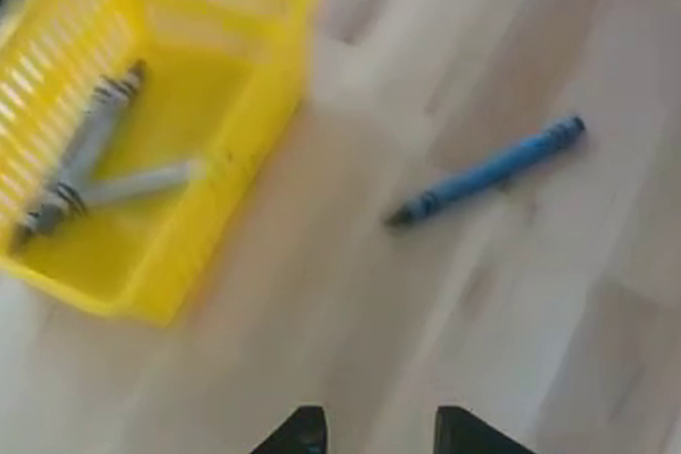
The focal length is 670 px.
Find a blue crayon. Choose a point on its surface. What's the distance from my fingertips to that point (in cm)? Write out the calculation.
Where the fingertips would meet: pixel (388, 442), depth ≈ 11.0 cm
Blue crayon: pixel (461, 186), depth ≈ 26.9 cm
Ahead = object depth - fingertip depth = 26.9 - 11.0 = 15.9 cm
Right of the fingertips ≈ 4.4 cm
Down from the fingertips ≈ -7.5 cm
Straight-line distance = sqrt(ahead^2 + right^2 + down^2) = sqrt(15.9^2 + 4.4^2 + (-7.5)^2) = 18.1 cm
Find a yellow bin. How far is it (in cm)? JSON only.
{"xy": [201, 11], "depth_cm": 28.8}
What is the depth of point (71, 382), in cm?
26.7
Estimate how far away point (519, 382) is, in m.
0.24
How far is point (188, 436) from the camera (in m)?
0.25
